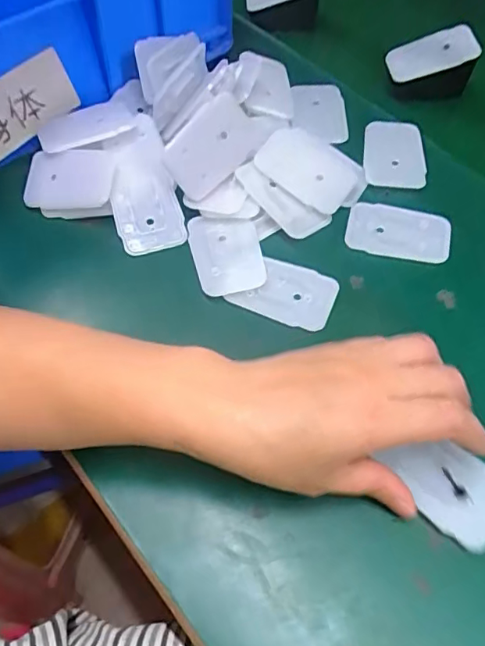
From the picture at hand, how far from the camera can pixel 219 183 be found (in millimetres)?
372

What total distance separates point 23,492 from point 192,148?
1.231 feet

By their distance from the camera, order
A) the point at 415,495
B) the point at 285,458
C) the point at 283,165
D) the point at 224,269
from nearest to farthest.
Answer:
1. the point at 285,458
2. the point at 415,495
3. the point at 224,269
4. the point at 283,165

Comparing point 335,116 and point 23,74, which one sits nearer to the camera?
point 23,74

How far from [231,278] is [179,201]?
72 millimetres

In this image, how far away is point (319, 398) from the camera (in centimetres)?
23.5

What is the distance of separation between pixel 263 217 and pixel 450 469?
20.2 centimetres

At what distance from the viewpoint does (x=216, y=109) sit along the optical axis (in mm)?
361

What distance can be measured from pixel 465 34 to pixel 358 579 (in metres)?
0.429

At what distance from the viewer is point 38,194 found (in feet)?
1.242

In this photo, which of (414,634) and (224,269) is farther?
(224,269)

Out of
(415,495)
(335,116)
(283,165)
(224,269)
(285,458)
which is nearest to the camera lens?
(285,458)

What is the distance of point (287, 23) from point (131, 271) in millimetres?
324

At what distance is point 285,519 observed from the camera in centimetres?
26.8

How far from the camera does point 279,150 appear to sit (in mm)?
387

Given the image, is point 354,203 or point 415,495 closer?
point 415,495

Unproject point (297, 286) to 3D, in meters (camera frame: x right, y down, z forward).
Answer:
(0.035, -0.024, 0.344)

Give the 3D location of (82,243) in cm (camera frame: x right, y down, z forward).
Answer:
(-11.2, -5.6, 37.3)

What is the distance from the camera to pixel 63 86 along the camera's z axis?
39.6 cm

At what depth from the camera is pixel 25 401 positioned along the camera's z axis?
9.88 inches

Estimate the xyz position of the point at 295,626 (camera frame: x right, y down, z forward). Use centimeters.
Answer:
(2.5, 14.1, 24.1)

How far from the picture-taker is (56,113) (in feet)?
1.325

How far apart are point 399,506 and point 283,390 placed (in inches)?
3.32
